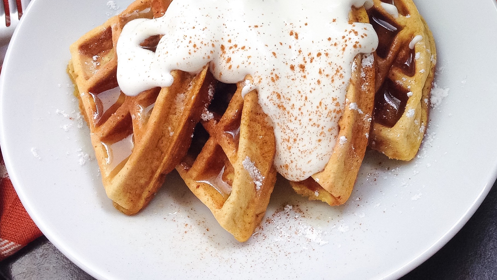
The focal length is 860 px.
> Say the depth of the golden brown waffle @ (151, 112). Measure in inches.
15.3 in.
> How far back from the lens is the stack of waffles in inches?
15.1 in.
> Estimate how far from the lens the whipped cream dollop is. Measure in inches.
14.8 in.
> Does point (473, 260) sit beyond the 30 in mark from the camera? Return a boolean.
False
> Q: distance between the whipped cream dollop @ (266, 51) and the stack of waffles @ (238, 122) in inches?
1.4 in.
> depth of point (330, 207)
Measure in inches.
15.3 in.
